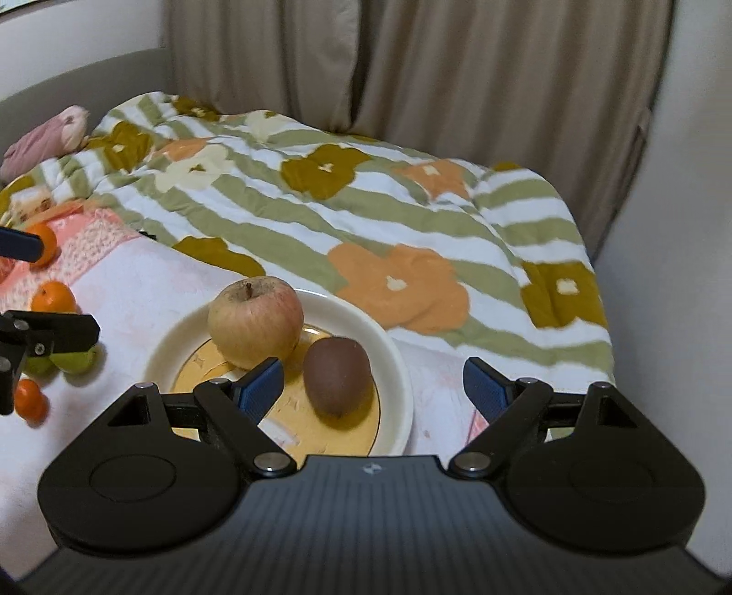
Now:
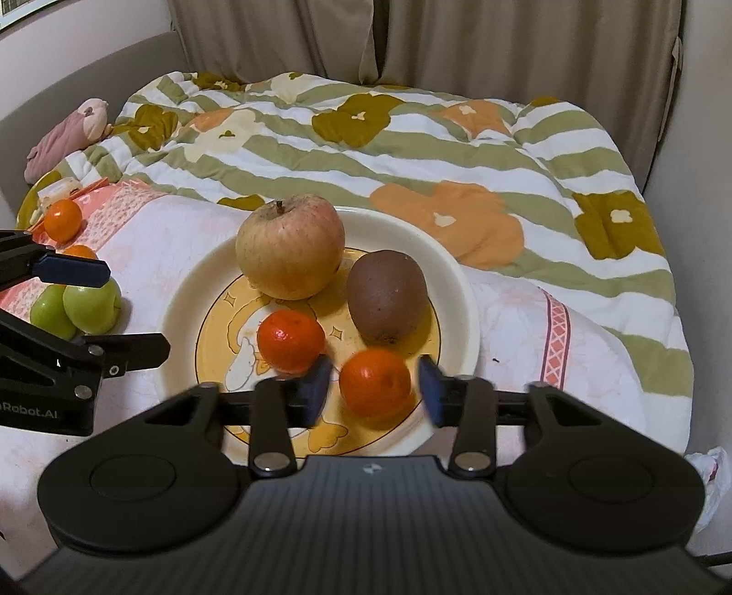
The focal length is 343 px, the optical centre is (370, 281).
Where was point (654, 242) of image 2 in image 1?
[598, 312]
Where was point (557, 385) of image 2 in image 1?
hidden
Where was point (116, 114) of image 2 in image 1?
[94, 126]
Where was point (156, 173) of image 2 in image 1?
[125, 197]
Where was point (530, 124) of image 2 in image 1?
[490, 189]
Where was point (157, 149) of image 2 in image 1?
[128, 172]
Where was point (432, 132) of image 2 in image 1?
[393, 193]
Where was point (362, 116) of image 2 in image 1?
[329, 167]
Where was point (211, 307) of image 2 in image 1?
[180, 366]
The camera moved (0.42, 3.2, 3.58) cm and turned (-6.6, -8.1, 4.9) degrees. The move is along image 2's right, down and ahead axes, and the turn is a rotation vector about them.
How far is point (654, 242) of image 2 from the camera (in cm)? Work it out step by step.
In image 1: (598, 312)
Lens distortion: too large to triangulate
Depth ≈ 46.9 cm
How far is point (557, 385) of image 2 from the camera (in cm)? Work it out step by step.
In image 1: hidden, so can't triangulate
Depth ≈ 18.9 cm
